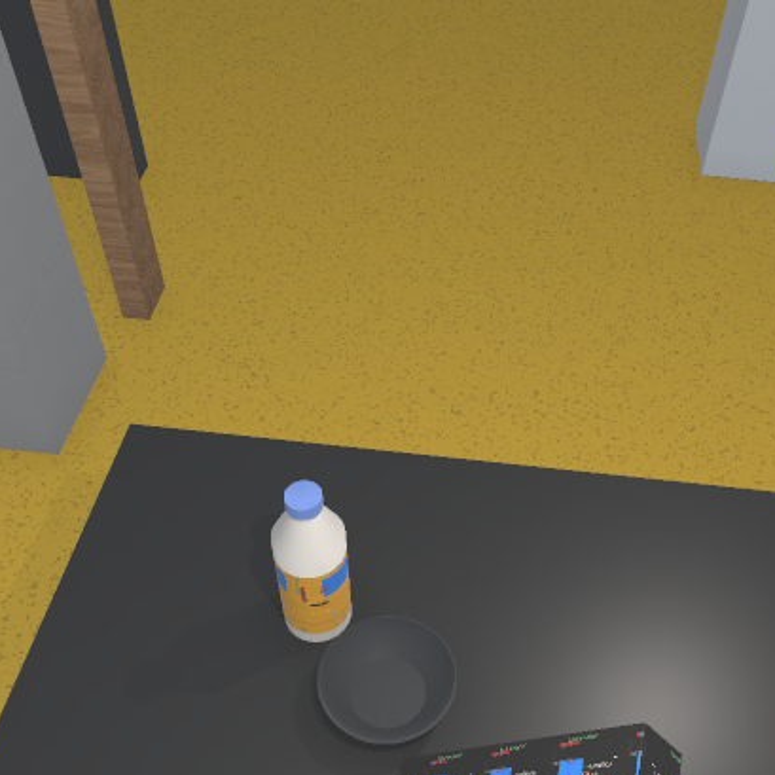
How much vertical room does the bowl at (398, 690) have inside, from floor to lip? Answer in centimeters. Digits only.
2.9
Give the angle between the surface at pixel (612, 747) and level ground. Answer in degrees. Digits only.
44
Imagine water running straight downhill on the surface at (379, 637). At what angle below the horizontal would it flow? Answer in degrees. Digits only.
46
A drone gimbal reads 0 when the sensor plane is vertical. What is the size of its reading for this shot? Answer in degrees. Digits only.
45
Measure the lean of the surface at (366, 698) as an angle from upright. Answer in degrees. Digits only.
90
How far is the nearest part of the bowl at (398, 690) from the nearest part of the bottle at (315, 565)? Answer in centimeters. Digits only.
1.5
